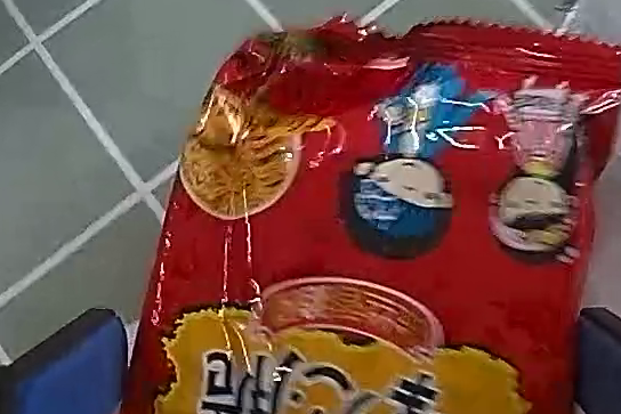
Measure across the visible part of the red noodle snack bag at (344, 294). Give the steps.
True span ~ 7.2 cm
Edge pixels: (151, 268), (577, 327)
Apparent span = sqrt((577 - 151)**2 + (327 - 268)**2) = 430 px
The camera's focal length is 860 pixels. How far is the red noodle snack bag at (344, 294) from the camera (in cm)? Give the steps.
Depth = focal length * true span / apparent span = 860 * 7.2 / 430 = 14.4 cm
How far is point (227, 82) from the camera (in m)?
0.15
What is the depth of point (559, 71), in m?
0.15
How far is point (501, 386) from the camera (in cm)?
13.2
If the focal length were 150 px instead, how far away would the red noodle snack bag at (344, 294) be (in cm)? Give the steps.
Depth = focal length * true span / apparent span = 150 * 7.2 / 430 = 2.5 cm
